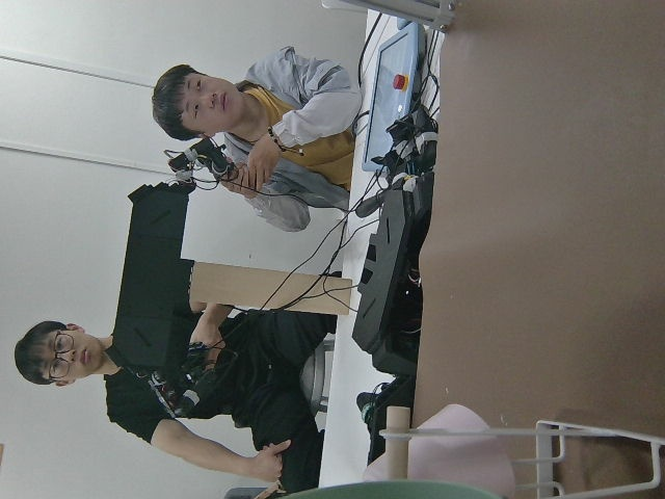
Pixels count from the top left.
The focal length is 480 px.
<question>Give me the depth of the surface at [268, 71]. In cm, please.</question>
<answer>144 centimetres</answer>
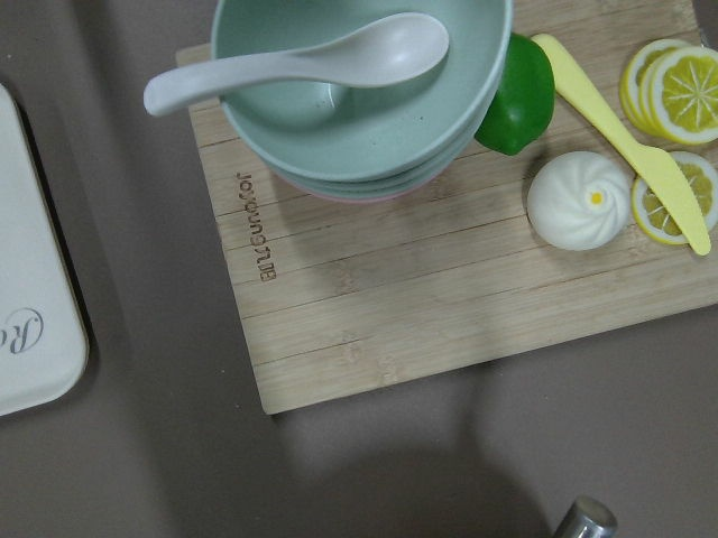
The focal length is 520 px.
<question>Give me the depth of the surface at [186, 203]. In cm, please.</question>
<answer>34 centimetres</answer>
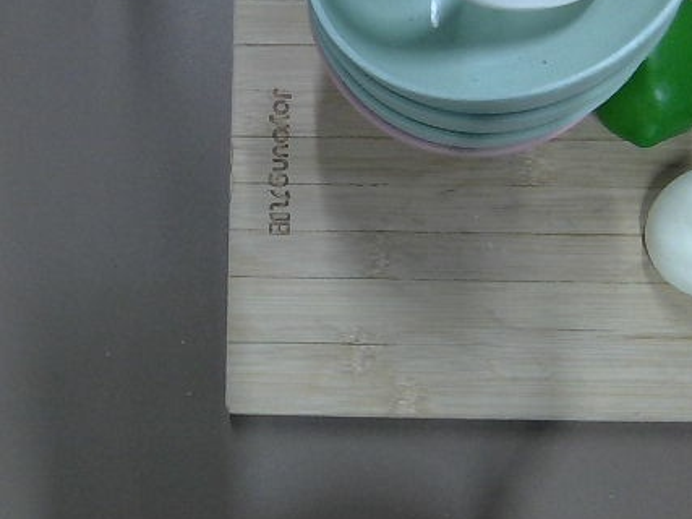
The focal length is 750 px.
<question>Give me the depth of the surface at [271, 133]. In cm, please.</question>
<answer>36 centimetres</answer>
